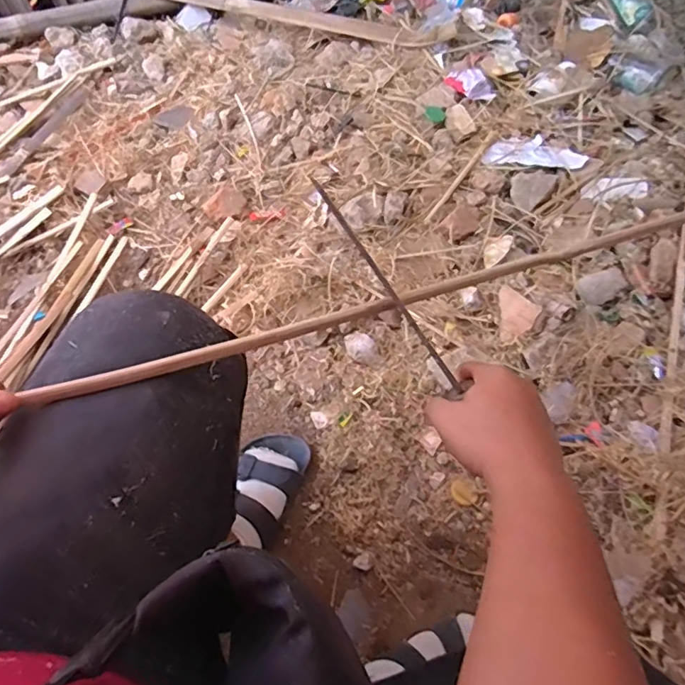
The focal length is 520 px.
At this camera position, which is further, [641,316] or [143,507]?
[641,316]

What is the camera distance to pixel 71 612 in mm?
364

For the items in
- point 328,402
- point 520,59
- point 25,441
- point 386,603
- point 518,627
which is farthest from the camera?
point 520,59

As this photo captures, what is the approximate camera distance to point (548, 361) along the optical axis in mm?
791

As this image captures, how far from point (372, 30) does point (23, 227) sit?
85.9cm

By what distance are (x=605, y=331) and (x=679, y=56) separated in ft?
2.243

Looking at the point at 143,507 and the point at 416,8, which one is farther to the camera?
the point at 416,8

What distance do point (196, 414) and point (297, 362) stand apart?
421 millimetres

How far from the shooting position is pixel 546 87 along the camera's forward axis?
3.508 ft

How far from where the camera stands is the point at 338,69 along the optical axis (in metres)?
1.138

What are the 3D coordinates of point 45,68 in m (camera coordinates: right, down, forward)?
(-0.654, -0.604, 1.113)

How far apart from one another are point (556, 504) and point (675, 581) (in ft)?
1.590

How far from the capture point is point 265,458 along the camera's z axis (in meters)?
0.770

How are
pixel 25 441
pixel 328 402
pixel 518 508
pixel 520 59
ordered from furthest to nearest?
pixel 520 59, pixel 328 402, pixel 25 441, pixel 518 508

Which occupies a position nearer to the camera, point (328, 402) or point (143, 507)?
point (143, 507)

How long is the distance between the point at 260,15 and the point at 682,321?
1106 millimetres

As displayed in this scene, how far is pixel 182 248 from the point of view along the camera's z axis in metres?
0.956

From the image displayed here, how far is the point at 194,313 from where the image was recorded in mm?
449

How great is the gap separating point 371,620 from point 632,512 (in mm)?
376

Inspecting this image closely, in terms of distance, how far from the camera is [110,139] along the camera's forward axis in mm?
1064

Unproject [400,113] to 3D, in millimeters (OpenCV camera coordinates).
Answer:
(119, -477, 1066)

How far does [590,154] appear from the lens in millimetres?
1000

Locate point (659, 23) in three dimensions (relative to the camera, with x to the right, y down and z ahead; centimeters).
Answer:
(68.1, -68.5, 110.3)
